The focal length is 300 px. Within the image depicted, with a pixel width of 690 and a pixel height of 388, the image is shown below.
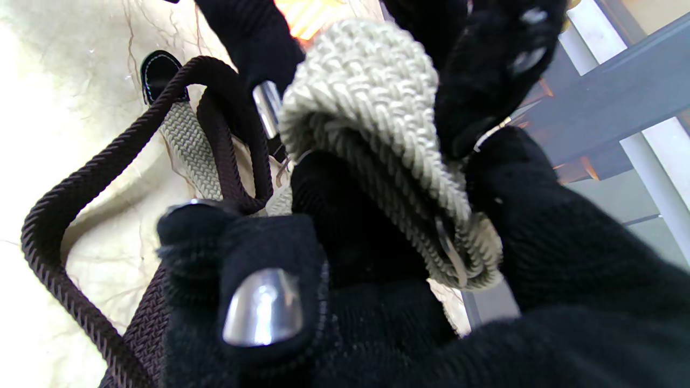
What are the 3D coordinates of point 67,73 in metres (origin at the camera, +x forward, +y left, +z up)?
(0.201, 0.192, 0.084)

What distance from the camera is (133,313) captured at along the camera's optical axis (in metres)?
0.176

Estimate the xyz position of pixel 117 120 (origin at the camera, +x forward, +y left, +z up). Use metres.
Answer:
(0.211, 0.164, 0.053)

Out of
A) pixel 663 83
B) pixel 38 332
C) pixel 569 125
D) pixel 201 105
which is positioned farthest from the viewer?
pixel 569 125

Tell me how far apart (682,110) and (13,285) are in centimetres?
50.7

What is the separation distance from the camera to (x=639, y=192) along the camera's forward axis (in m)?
0.281

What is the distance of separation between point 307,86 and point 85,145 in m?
0.198

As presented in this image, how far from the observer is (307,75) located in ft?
0.261

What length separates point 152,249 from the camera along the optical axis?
0.195 metres

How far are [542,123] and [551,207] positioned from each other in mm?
371

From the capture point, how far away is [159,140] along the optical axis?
0.226 meters

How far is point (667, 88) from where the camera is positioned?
0.271 metres

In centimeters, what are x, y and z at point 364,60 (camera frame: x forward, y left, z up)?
(7.8, -0.5, 3.6)

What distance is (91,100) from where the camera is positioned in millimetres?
205

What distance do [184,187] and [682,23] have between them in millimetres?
468

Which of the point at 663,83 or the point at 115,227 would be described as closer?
the point at 115,227

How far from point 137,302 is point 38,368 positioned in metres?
0.049

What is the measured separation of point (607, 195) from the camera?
0.989 ft

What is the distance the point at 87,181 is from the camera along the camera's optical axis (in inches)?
6.46

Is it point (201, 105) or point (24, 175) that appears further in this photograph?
point (201, 105)

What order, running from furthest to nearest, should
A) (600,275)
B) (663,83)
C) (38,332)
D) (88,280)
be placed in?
(663,83), (88,280), (38,332), (600,275)

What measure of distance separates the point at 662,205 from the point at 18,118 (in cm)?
50.4
